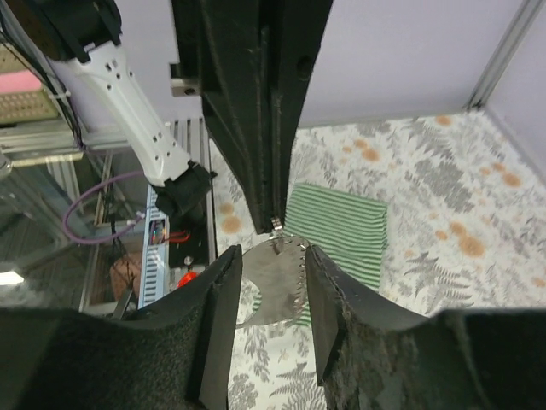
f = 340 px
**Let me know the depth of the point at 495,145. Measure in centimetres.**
78.2 centimetres

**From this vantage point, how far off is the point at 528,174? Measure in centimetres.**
72.7 centimetres

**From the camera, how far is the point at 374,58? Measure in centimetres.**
76.6 centimetres

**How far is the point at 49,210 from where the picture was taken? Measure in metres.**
0.663 metres

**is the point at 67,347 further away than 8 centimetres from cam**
no

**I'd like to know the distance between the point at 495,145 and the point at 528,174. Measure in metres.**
0.100 metres

